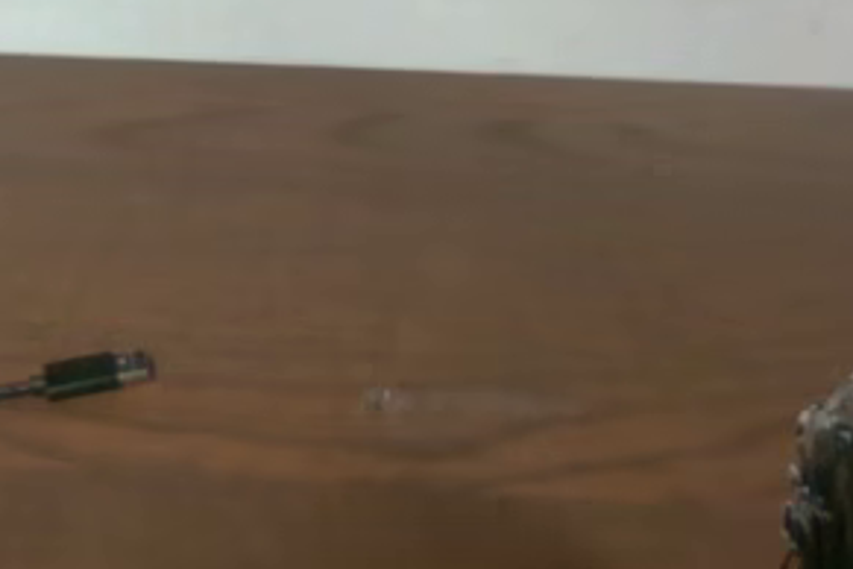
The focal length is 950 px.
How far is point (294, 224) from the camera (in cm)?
46.8
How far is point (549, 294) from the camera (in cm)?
42.4
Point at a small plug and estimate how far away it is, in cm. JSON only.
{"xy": [98, 373], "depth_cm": 37.2}
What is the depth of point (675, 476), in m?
0.335
